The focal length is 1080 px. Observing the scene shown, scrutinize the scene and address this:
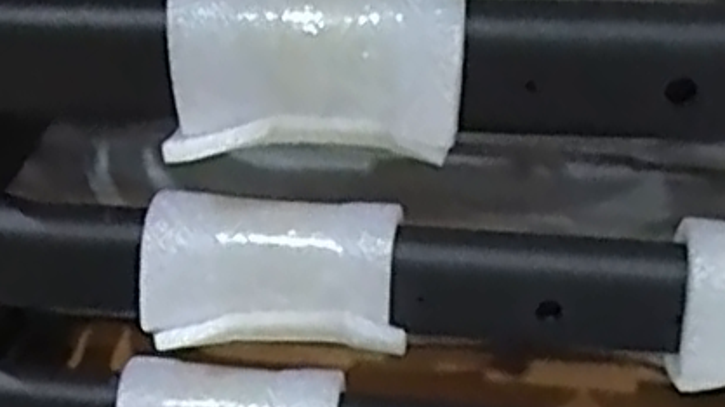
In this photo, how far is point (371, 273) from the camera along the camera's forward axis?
1.104 ft

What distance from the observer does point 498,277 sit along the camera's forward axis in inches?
13.60

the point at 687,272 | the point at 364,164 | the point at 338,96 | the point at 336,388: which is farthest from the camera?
the point at 364,164

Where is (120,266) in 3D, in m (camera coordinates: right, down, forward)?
(-0.079, 0.021, 0.350)

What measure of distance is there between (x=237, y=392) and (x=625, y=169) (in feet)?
0.91

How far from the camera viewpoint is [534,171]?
0.59 meters

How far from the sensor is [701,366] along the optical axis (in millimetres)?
334

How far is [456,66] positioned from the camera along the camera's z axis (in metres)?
0.28

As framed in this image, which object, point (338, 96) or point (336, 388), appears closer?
point (338, 96)

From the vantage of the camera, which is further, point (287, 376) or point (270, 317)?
point (287, 376)

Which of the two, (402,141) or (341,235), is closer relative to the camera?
(402,141)

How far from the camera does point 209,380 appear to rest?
15.70 inches

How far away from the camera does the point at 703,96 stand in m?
0.29

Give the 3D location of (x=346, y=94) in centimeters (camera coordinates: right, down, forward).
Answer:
(-0.4, -3.0, 29.4)

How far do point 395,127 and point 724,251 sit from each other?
0.366 feet

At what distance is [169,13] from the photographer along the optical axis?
0.940ft

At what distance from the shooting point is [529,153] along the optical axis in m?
0.59

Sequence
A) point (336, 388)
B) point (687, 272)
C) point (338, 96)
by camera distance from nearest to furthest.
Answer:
point (338, 96) < point (687, 272) < point (336, 388)

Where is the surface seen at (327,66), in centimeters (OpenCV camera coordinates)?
(-0.9, -3.7, 29.0)

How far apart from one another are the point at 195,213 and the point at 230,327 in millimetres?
38

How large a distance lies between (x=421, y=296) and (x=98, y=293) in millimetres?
111

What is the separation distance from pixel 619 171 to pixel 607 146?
1.6 cm

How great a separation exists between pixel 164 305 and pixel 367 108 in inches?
3.81
